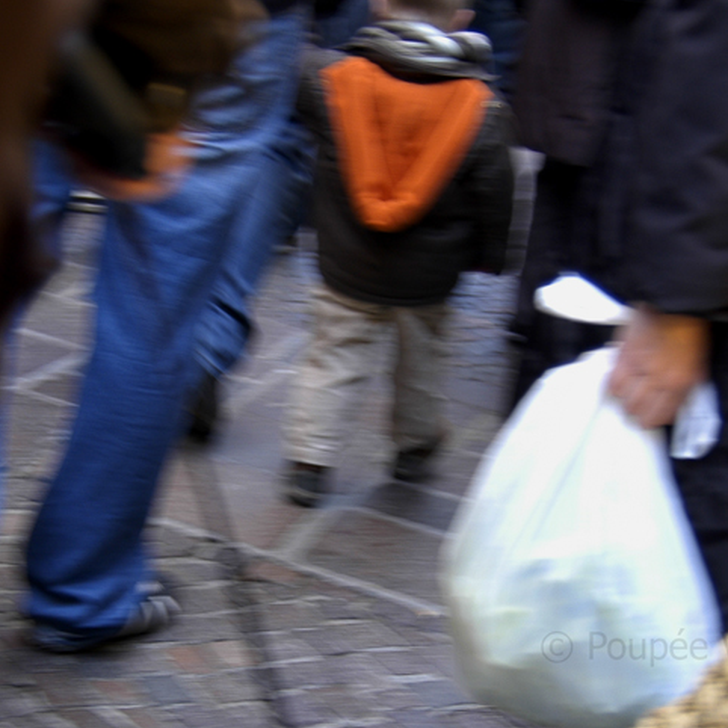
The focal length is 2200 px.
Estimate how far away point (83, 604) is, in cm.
310.6
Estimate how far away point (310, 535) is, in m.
3.673
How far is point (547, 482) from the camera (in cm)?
235.8
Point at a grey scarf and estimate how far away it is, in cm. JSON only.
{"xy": [423, 50], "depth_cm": 370.2}
